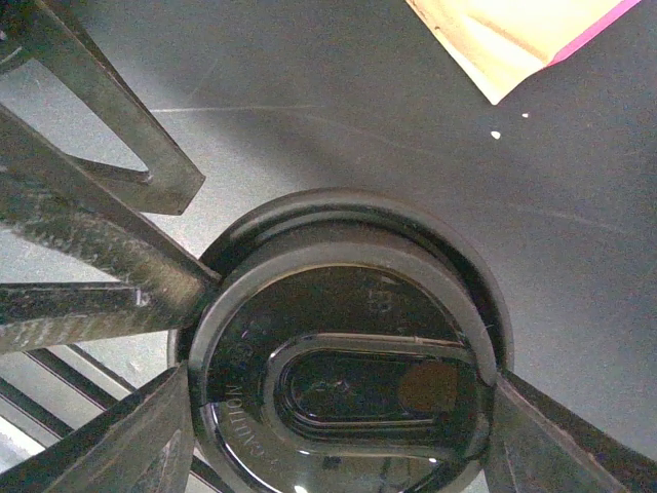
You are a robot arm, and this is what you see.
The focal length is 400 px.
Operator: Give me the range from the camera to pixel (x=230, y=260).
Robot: 3.9 in
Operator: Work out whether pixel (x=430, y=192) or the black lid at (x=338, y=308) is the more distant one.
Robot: Pixel (x=430, y=192)
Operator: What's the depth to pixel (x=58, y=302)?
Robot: 3.0 in
